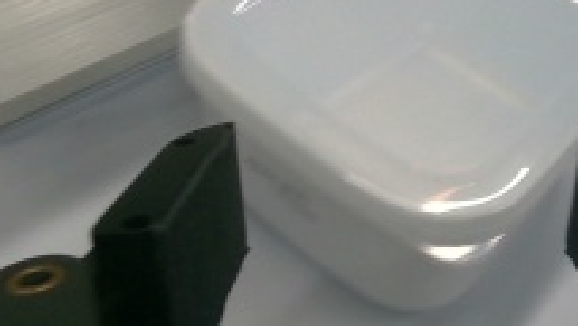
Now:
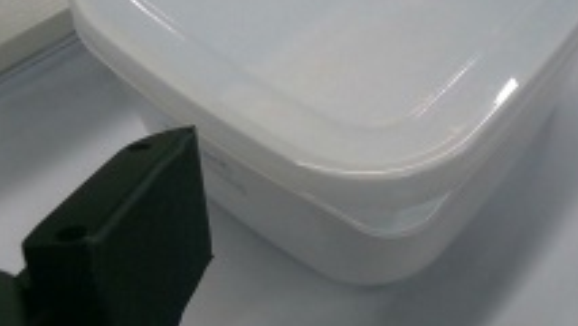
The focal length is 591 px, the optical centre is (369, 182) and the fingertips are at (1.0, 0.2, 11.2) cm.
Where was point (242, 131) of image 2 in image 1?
[309, 152]
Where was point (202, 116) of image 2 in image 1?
[276, 136]
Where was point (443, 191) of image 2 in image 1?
[490, 235]
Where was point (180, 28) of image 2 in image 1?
[274, 65]
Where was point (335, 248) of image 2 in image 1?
[382, 273]
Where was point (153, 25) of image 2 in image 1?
[252, 61]
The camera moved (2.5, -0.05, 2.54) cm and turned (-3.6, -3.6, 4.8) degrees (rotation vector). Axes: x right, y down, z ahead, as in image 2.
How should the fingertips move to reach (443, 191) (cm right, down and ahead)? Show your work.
Match in image 1: (490, 235)
Lens distortion: small
Corrected for the turn = (490, 235) rotated by (3.6, 3.6, -4.8) degrees = (531, 186)
Shift in x = 531 - 443 = 88 px
Pixels from centre = 531 - 369 = 162 px
Depth = (focal length * move right - pixels from centre * move ahead) / shift = (591 * 2.5 - 162 * 2.54) / 88 = (1477.5 - 411.48) / 88 = 1066.02 / 88 = 12.1 cm
Right of the camera = (x - centre x) * depth / focal length = (443 - 369) * 12.1 / 591 = 1.5 cm
Down from the camera = (y - centre y) * depth / focal length = (191 - 182) * 12.1 / 591 = 0.2 cm
From the fingertips = (right, down, depth) - fingertips = (1.5, 0.2, 12.1) - (1.0, 0.2, 11.2) = (0.5, 0.0, 0.9) cm
Between the fingers? maybe
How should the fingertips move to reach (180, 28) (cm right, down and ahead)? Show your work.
Match in image 1: (274, 65)
Lens distortion: small
Corrected for the turn = (274, 65) rotated by (3.6, 3.6, -4.8) degrees = (300, 34)
Shift in x = 300 - 180 = 120 px
Pixels from centre = 300 - 369 = -69 px
Depth = (focal length * move right - pixels from centre * move ahead) / shift = (591 * 2.5 - (-69) * 2.54) / 120 = (1477.5 - (-175.26)) / 120 = 1652.76 / 120 = 13.8 cm
Right of the camera = (x - centre x) * depth / focal length = (180 - 369) * 13.8 / 591 = -4.4 cm
Down from the camera = (y - centre y) * depth / focal length = (28 - 182) * 13.8 / 591 = -3.6 cm
From the fingertips = (right, down, depth) - fingertips = (-4.4, -3.6, 13.8) - (1.0, 0.2, 11.2) = (-5.4, -3.8, 2.6) cm
Between the fingers? no
